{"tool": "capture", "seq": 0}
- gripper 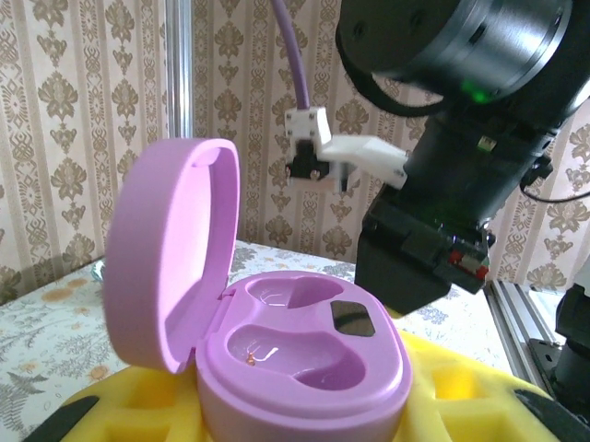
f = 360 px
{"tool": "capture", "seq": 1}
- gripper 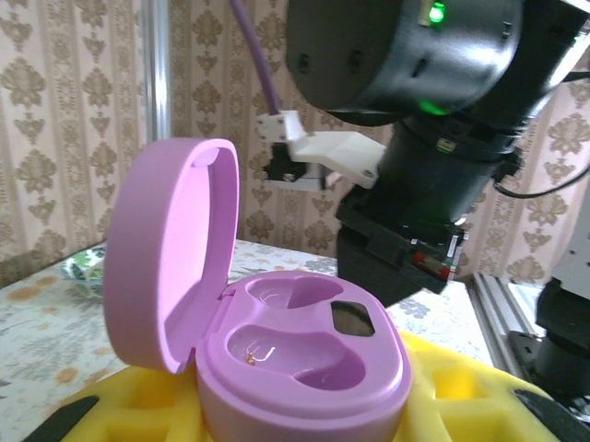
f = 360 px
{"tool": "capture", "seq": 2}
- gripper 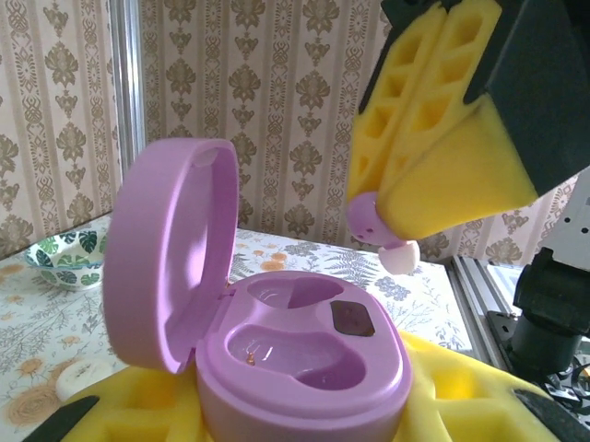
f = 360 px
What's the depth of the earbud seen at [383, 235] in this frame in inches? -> 3.9 in.
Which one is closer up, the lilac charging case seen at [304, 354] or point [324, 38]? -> The lilac charging case seen at [304, 354].
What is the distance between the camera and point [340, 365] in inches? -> 2.6 in.
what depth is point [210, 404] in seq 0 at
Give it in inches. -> 2.2 in.
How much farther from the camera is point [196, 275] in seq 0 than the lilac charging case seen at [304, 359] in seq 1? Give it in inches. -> 0.8 in.
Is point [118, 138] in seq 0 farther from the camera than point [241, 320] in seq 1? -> Yep.
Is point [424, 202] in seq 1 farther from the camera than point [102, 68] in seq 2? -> Nope.
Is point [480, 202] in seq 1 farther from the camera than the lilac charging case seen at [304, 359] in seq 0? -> Yep.
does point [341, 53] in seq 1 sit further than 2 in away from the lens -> Yep.
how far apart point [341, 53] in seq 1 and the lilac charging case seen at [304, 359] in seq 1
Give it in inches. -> 3.6 in.
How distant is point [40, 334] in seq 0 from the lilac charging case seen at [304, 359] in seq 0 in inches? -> 21.1 in.
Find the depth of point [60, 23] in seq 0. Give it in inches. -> 21.6 in.
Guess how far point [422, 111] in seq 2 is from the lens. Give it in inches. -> 3.8 in.
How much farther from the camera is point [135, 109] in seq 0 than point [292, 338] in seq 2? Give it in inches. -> 25.8 in.
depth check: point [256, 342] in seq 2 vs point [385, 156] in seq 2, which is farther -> Point [385, 156] in seq 2.
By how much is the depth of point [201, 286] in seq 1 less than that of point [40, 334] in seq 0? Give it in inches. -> 14.7 in.
